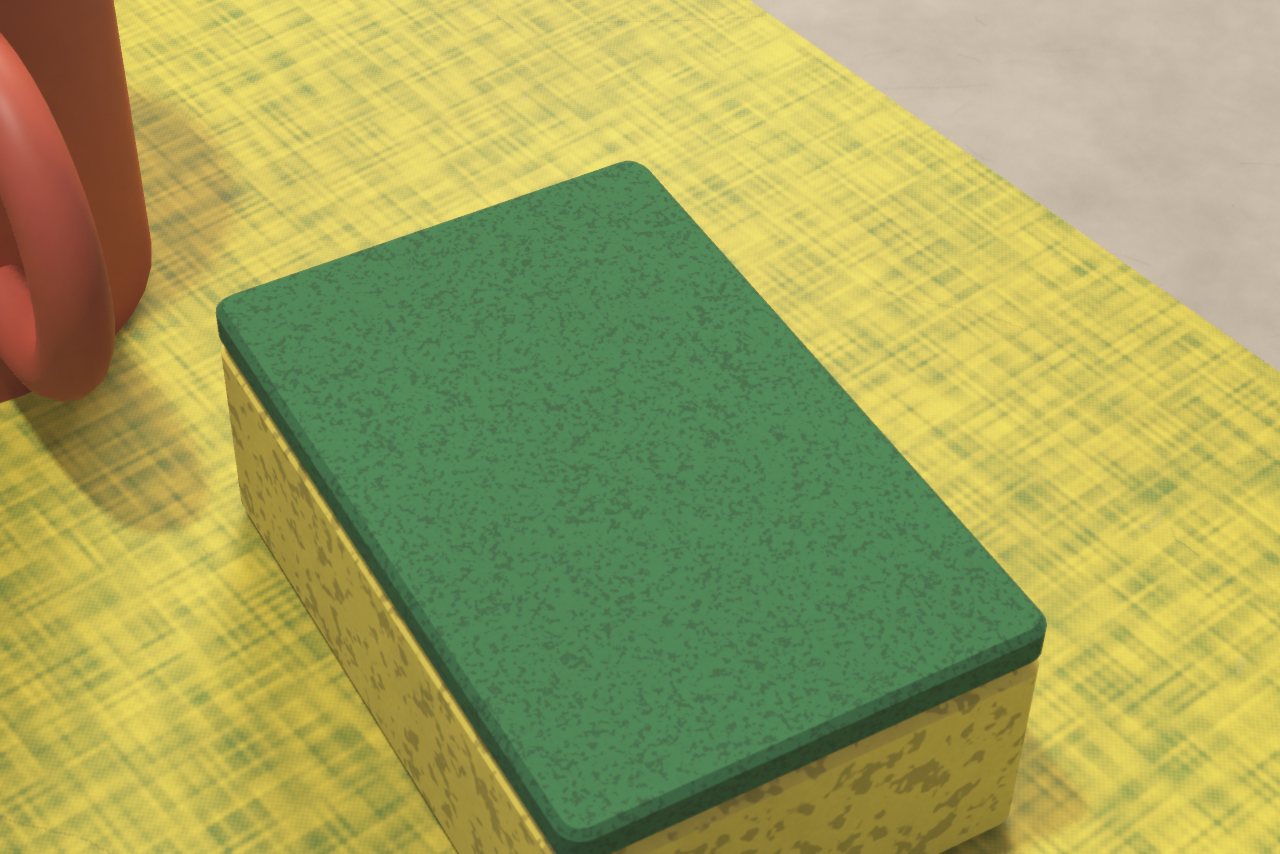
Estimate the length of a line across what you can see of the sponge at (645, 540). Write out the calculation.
Real size ≈ 7.3 cm
Edge pixels: (371, 710), (859, 408)
Size in pixels = √((859 − 371)² + (710 − 408)²) = 574 px
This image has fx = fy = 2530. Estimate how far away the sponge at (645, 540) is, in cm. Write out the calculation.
Distance = focal length × real size / size in pixels = 2530 × 7.3 / 574 = 32.2 cm
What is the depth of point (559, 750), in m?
0.276
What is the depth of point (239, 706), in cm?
32.9
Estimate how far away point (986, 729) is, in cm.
29.8
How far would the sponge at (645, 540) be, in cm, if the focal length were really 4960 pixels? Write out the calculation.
Distance = focal length × real size / size in pixels = 4960 × 7.3 / 574 = 63.1 cm
